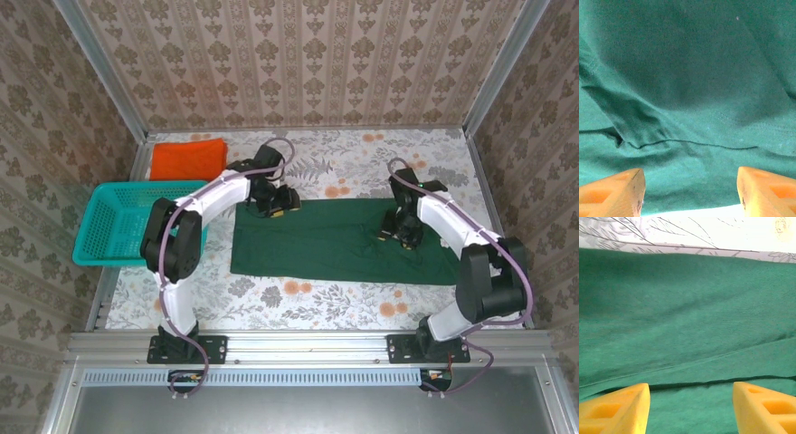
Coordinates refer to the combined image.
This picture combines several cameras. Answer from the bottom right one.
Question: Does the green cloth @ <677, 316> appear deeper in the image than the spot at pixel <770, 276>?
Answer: No

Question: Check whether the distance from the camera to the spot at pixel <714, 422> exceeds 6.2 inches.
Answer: Yes

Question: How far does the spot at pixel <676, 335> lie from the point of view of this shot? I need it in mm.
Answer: About 157 millimeters

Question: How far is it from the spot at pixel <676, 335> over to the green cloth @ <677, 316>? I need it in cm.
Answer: About 1.7 centimeters

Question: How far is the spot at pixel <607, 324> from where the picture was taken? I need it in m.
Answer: About 0.131 meters

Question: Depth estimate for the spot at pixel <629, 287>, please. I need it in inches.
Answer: About 5.1 inches

